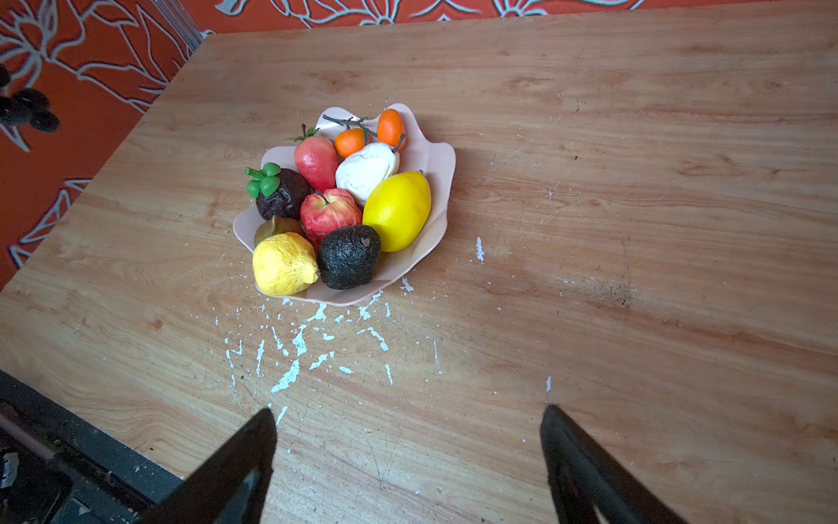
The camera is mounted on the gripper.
If I stand where the camera is, which way do I move my hand to go from the smooth yellow lemon to the green cap at pixel <270, 186>, left or right? Answer: left
For a loop over y counting down from height-1 in top-left-origin pixel coordinates, which is reached first, the strawberry at pixel <318, 162> or the dark avocado? Answer: the dark avocado
Mirror this picture across its vertical midline: is the green cap at pixel <270, 186> now left or right of centre? Answer: right
